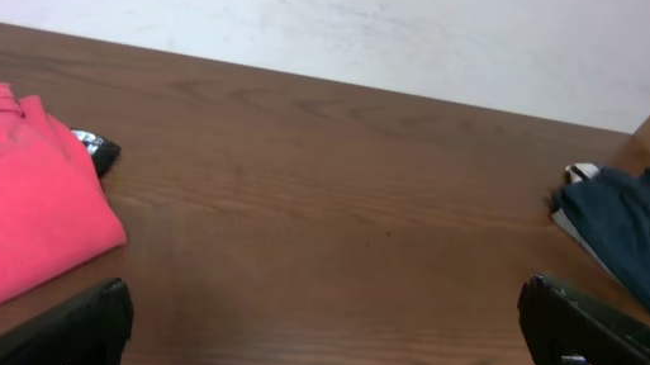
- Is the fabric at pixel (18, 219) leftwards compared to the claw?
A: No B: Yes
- B: Yes
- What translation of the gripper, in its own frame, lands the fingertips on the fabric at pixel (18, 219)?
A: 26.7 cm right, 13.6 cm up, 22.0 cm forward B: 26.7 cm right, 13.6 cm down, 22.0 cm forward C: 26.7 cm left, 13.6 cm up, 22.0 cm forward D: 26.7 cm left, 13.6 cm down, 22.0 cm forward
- D: 26.7 cm left, 13.6 cm down, 22.0 cm forward
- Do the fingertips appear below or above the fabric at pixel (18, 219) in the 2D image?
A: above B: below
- B: below
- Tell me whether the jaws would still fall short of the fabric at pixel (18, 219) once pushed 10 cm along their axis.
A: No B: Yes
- B: Yes
